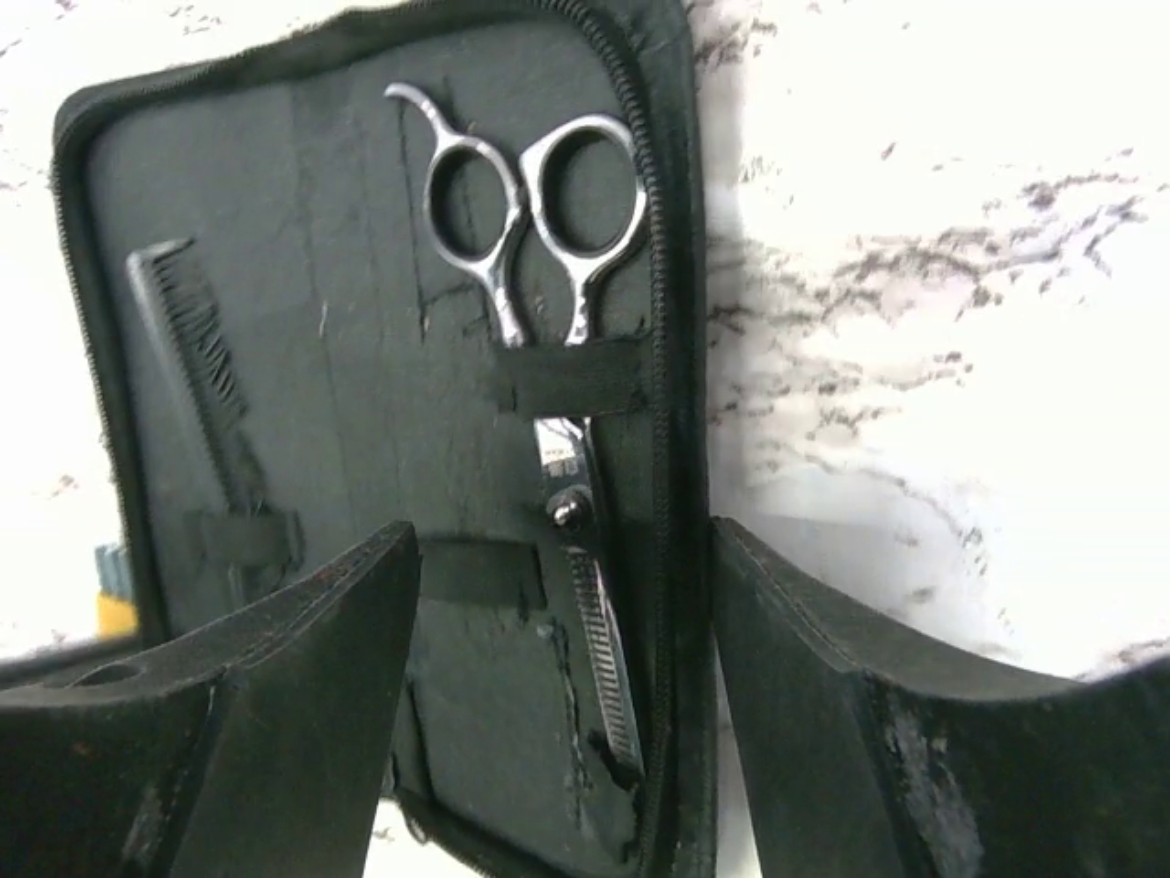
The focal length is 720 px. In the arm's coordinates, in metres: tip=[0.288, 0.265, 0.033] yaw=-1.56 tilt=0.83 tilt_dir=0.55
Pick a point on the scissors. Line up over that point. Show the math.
Scissors: pixel (574, 498)
Spot straight below the gripper: (581, 526)
Error right in the picture ≈ -0.002 m
Error up in the picture ≈ 0.006 m
Picture right, in the arm's axes = (cos(yaw), sin(yaw)) = (cos(-1.56), sin(-1.56)) = (0.011, -1.000)
Picture up, in the arm's axes = (-sin(yaw), cos(yaw)) = (1.000, 0.011)
Move = error right × picture right + error up × picture up = -0.002 × (0.011, -1.000) + 0.006 × (1.000, 0.011) = (0.006, 0.002) m
Goal = tip + move = (0.288, 0.265) + (0.006, 0.002) = (0.294, 0.267) m
Distance to move = √(0.006² + 0.002²) = 0.006 m
Lined up before moving (within 0.02 m)? 0.006 < 0.02, so yes
